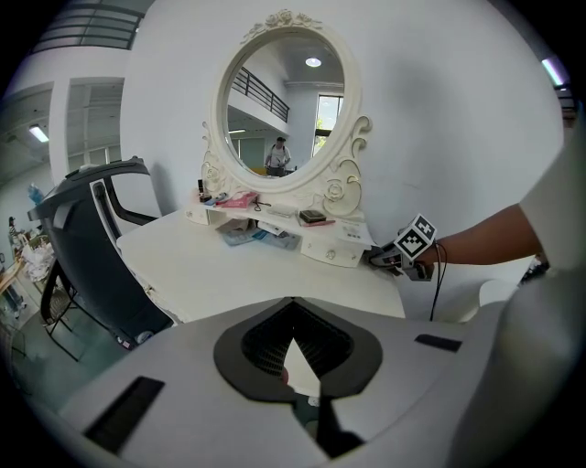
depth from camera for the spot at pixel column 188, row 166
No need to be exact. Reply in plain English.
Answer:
Along the camera's viewing axis, the spot at pixel column 188, row 166 is 61 cm out.
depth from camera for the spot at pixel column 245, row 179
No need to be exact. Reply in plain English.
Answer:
Along the camera's viewing axis, the spot at pixel column 245, row 179 is 48 cm out.
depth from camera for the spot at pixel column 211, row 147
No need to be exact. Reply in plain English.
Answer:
Along the camera's viewing axis, the spot at pixel column 211, row 147 is 47 cm out.
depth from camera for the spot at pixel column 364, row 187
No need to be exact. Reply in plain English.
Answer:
Along the camera's viewing axis, the spot at pixel column 364, row 187 is 40 cm out.
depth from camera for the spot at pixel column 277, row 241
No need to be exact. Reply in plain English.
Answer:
Along the camera's viewing axis, the spot at pixel column 277, row 241 is 45 cm out.
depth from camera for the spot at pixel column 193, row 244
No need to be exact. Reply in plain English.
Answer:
Along the camera's viewing axis, the spot at pixel column 193, row 244 is 39 cm out.
